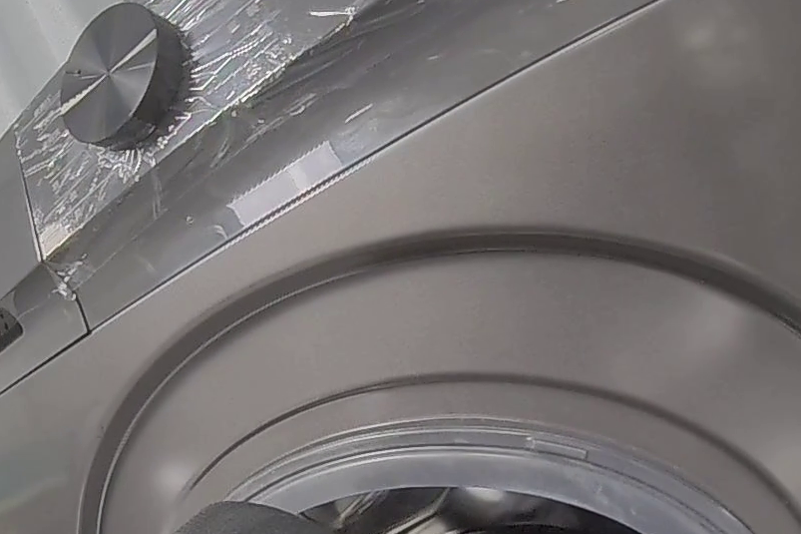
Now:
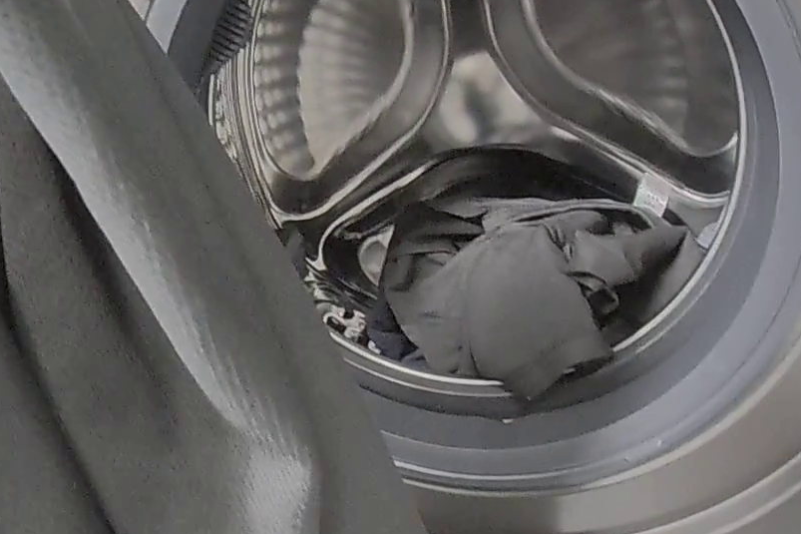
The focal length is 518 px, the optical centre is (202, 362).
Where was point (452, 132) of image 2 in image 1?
[470, 506]
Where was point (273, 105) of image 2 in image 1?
hidden
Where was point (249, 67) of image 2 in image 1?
hidden
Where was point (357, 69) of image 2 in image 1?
hidden
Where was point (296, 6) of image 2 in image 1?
hidden
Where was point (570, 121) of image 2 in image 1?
hidden
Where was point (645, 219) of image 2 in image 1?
out of view
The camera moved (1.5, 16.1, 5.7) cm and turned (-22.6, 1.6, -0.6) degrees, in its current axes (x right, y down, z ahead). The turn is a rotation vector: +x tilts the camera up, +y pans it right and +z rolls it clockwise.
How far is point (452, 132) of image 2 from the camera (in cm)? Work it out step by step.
In image 1: (470, 506)
Lens distortion: too large to triangulate
Depth ≈ 41.3 cm
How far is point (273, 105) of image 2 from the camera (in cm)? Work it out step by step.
In image 1: hidden, so can't triangulate
Depth ≈ 52.8 cm
